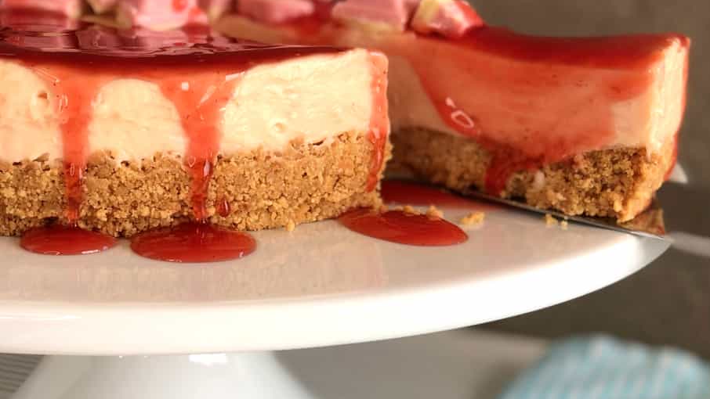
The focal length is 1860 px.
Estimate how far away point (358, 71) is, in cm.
40.0
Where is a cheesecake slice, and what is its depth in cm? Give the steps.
Pixel: (523, 110)
Edge pixels: (221, 30), (675, 142)
Size in pixels = sqrt((675 - 221)^2 + (142 - 30)^2) = 468 px
Real size: about 10.4 cm
Distance = focal length * real size / size in pixels = 1860 * 10.4 / 468 = 41.3 cm
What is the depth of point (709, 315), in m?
0.551
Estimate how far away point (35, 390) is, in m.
0.412
